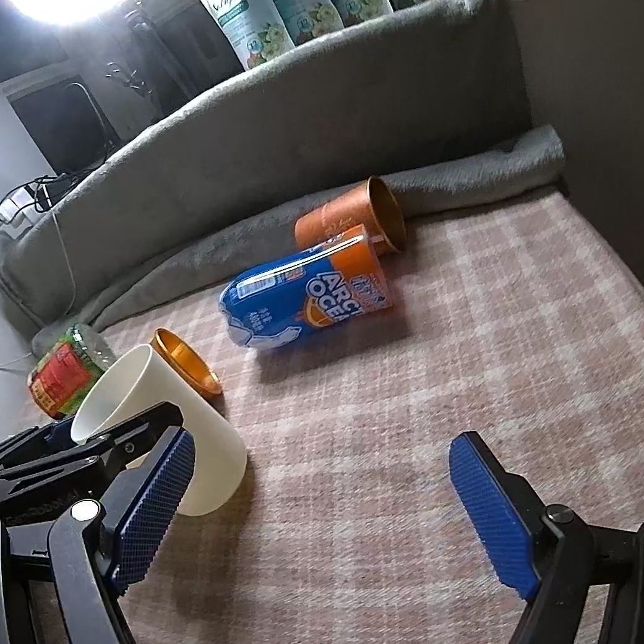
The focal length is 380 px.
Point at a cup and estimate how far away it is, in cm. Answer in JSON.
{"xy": [370, 203], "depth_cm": 29.1}
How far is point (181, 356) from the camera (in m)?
0.313
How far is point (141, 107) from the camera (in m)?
0.999
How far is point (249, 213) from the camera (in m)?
0.432
